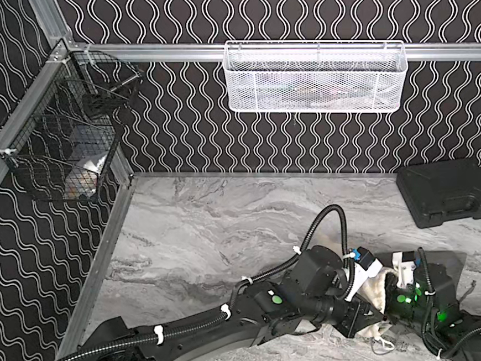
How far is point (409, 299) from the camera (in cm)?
77.6
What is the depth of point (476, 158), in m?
1.230
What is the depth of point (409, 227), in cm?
111.5
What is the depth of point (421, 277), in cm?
71.4
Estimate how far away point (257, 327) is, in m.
0.562
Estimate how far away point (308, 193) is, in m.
1.189
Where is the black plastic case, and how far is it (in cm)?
(433, 193), 110.7 cm
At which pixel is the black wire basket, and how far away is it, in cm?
(82, 92), 97.9 cm
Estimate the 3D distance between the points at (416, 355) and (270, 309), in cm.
45.2
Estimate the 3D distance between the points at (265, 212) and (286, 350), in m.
0.397
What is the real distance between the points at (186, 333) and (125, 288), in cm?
57.6
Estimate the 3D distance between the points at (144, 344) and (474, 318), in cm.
52.4
